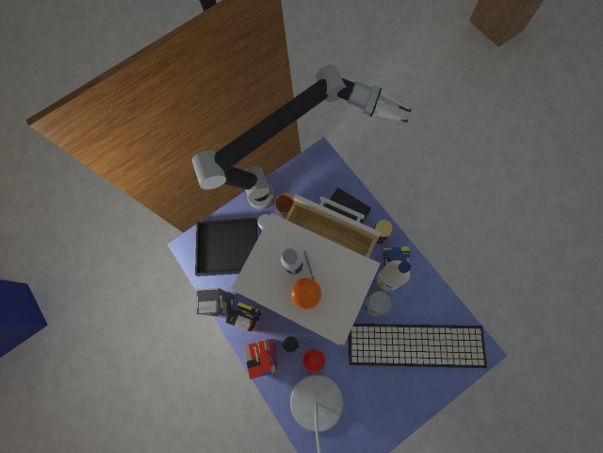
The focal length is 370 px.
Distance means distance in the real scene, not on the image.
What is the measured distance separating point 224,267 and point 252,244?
4.92 inches

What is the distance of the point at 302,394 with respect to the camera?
1.188m

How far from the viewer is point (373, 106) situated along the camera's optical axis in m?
1.188

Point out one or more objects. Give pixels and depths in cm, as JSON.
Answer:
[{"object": "can", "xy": [378, 303], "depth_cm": 116.0}, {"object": "bottle", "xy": [393, 276], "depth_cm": 106.9}, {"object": "cup", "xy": [284, 203], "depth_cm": 136.5}, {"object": "box", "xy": [243, 316], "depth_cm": 115.7}]

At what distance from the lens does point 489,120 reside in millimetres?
2176

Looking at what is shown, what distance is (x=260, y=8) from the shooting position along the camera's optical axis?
1046 millimetres

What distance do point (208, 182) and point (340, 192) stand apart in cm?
49.0

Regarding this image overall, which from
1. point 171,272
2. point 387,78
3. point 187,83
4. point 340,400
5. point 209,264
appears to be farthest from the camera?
point 387,78

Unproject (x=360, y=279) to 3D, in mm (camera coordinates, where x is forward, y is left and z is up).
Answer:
(846, -133, -121)

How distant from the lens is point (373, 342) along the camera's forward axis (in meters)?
1.219

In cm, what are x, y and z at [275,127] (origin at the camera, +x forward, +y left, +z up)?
(111.0, 7.7, 29.3)

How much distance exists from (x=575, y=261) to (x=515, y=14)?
54.47 inches

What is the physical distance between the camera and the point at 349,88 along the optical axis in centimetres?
117.3

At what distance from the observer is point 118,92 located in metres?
0.982

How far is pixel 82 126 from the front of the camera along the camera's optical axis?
100.2 cm

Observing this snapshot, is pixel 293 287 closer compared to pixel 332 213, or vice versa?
pixel 293 287

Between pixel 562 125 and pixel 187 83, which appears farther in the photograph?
pixel 562 125

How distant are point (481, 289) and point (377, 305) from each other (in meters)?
1.036
